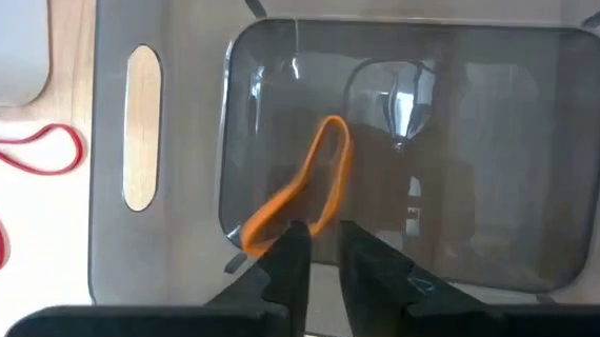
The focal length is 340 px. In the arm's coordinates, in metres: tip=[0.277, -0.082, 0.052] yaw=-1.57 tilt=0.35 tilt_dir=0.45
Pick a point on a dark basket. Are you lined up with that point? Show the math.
Dark basket: at (163, 140)
Going straight down, the gripper lands at: (332, 209)
Gap right in the image ≈ -0.091 m
Gap up in the image ≈ 0.036 m
Image right, in the arm's axes = (cos(yaw), sin(yaw)) = (cos(-1.57), sin(-1.57)) = (0.001, -1.000)
Image up, in the arm's axes = (-sin(yaw), cos(yaw)) = (1.000, 0.001)
Move = gap right × image right + gap up × image up = -0.091 × (0.001, -1.000) + 0.036 × (1.000, 0.001) = (0.036, 0.091) m
Target = tip + move = (0.277, -0.082) + (0.036, 0.091) = (0.313, 0.009) m
Length of the move = √(0.036² + 0.091²) = 0.098 m
Lined up (within 0.02 m)? 0.098 ≥ 0.02, so no
